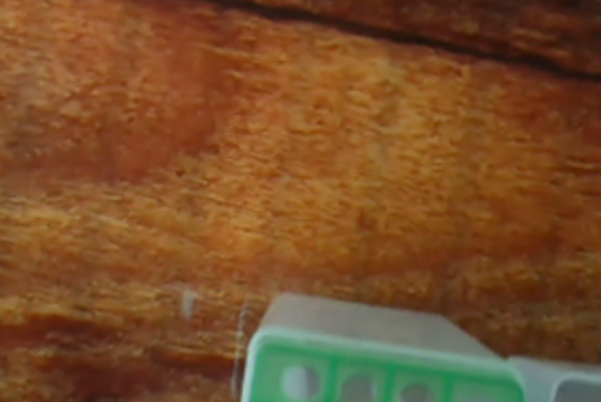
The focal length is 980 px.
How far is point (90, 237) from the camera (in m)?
0.436
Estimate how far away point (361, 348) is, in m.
0.304
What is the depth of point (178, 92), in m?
0.437
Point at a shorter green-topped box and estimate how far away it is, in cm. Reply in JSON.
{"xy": [343, 355], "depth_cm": 30.3}
